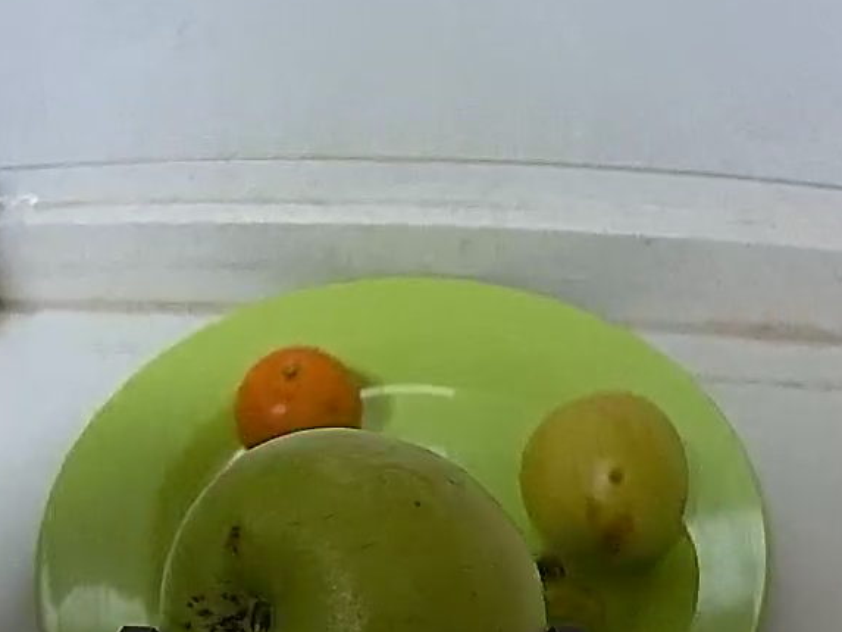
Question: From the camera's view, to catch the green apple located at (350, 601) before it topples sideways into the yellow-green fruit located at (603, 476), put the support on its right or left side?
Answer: right

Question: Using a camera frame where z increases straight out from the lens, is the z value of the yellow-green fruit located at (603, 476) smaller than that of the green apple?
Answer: no

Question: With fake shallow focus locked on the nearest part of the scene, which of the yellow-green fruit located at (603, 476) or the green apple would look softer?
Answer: the yellow-green fruit

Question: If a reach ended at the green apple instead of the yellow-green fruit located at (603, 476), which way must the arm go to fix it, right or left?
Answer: right

